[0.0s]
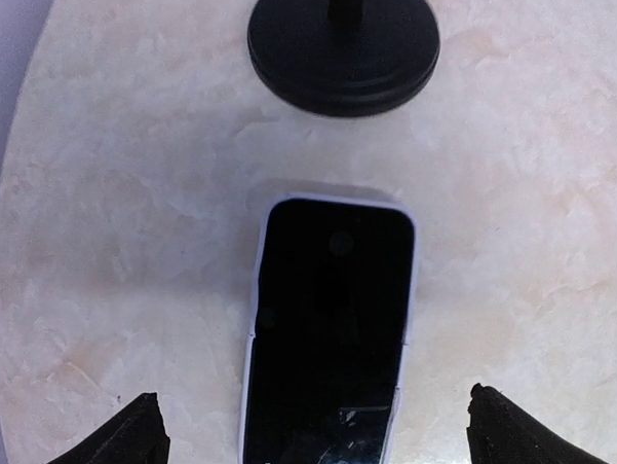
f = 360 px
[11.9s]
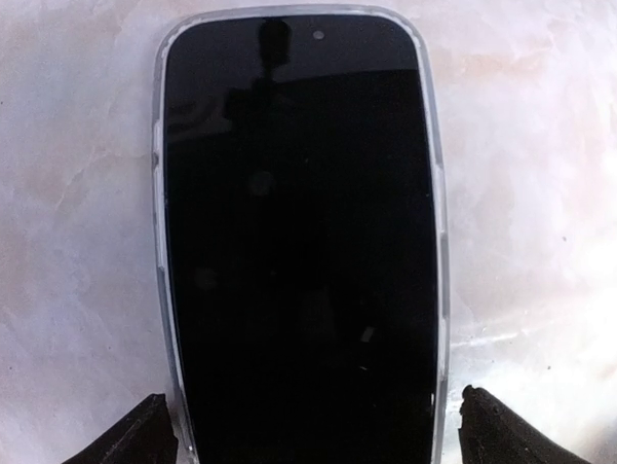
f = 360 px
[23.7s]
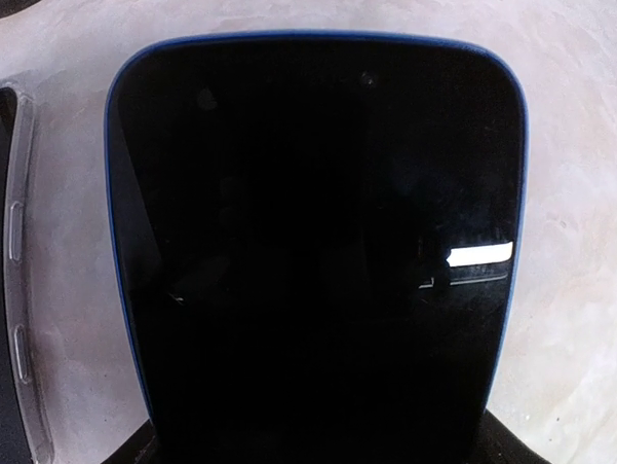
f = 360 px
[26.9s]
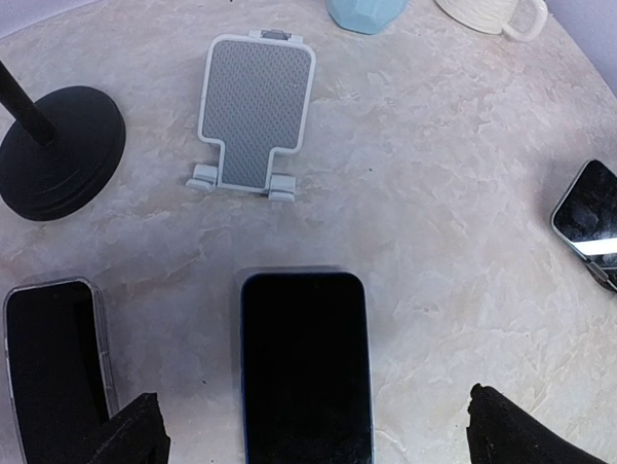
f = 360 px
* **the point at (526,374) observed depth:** 210 millimetres
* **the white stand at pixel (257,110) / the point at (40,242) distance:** 173 millimetres
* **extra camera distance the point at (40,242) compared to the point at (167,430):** 27 millimetres
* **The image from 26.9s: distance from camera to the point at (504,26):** 334 millimetres
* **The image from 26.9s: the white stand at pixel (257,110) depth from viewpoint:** 209 millimetres
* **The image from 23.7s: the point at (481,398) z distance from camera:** 67 millimetres
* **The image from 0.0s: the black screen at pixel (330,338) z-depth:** 162 millimetres
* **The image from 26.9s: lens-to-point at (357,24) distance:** 294 millimetres
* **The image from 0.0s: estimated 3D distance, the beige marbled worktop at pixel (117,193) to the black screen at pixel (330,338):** 143 millimetres
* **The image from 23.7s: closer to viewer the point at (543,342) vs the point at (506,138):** the point at (506,138)
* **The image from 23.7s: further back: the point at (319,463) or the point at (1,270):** the point at (1,270)
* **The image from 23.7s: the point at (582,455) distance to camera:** 109 millimetres
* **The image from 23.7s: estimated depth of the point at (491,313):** 65 millimetres
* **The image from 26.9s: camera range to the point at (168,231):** 218 millimetres
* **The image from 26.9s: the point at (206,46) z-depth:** 279 millimetres
